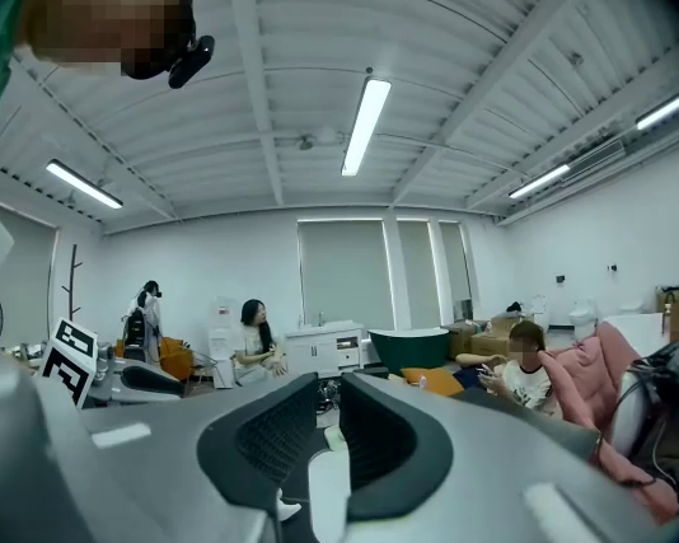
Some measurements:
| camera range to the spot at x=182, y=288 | 2.47 m |
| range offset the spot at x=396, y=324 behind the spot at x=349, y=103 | 1.59 m |
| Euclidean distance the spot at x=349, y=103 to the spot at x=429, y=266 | 2.85 m |
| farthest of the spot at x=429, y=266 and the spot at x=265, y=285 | the spot at x=429, y=266 |
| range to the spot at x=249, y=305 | 1.65 m |
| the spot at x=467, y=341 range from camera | 2.34 m |
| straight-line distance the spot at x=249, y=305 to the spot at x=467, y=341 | 2.78 m |
